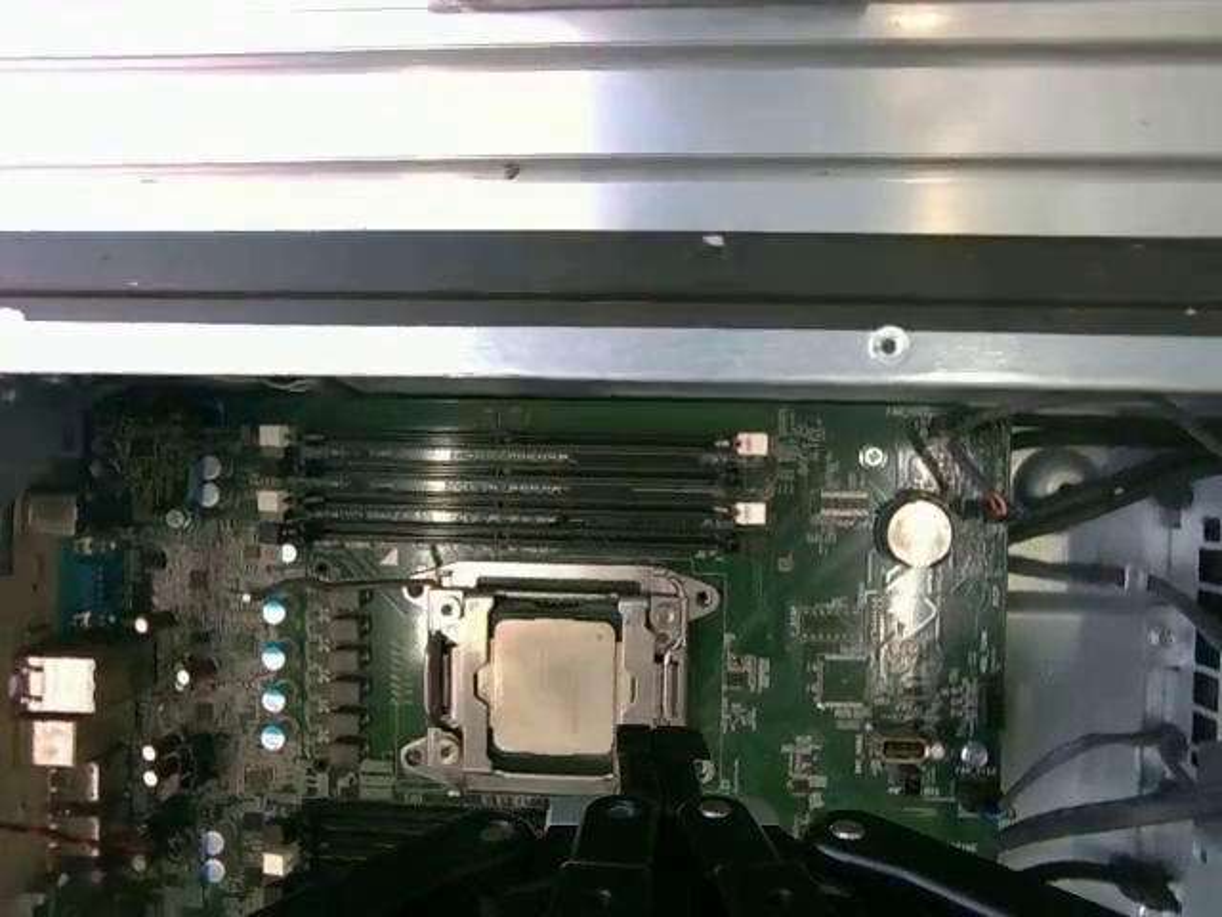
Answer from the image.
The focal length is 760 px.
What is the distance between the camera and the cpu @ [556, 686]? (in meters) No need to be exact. The cpu @ [556, 686] sits about 0.24 m away.
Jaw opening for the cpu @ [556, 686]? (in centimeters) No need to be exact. Close to 4 cm.
